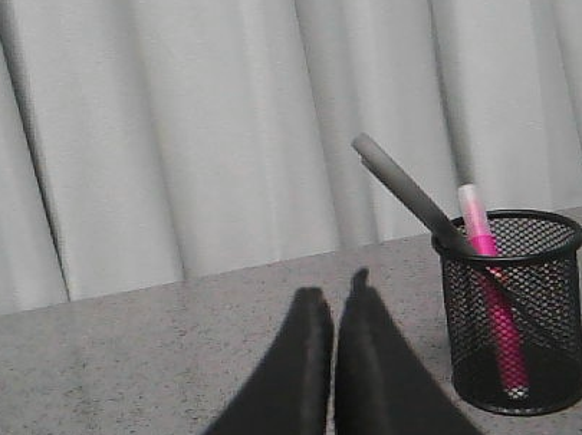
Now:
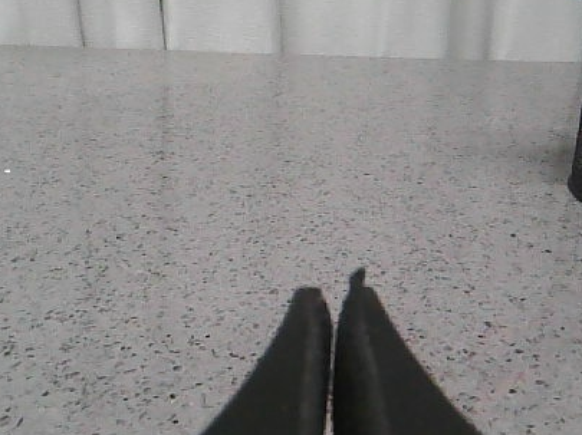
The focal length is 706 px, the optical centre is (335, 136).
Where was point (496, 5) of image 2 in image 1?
[372, 193]
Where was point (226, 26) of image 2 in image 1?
[126, 266]
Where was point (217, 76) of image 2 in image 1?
[123, 324]
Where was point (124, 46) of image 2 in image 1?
[27, 308]
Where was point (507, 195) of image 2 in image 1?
hidden
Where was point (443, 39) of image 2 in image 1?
[332, 233]
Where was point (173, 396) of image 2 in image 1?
out of view
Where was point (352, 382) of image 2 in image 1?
on the gripper
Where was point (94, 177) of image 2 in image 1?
out of view
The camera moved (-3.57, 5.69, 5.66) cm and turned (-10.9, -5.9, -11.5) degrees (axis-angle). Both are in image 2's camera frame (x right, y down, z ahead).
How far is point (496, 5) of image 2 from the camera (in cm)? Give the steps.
In image 1: (372, 193)
Lens distortion: small
Without the rotation = (372, 193) rotated by (10.9, 5.9, 11.5) degrees = (447, 73)
Parallax in y = 73 - 5 = 68 px
Pixels from centre = 73 - 136 = -63 px
Depth = (focal length * move down - pixels from centre * move ahead) / parallax = (706 * 5.69 - (-63) * 5.66) / 68 = (4017.14 - (-356.58)) / 68 = 4373.72 / 68 = 64.3 cm
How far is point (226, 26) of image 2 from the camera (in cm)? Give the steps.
In image 1: (126, 266)
Lens distortion: small
Without the rotation = (126, 266) rotated by (10.9, 5.9, 11.5) degrees = (197, 94)
Parallax in y = 94 - 26 = 68 px
Pixels from centre = 94 - 136 = -42 px
Depth = (focal length * move down - pixels from centre * move ahead) / parallax = (706 * 5.69 - (-42) * 5.66) / 68 = (4017.14 - (-237.72)) / 68 = 4254.86 / 68 = 62.6 cm
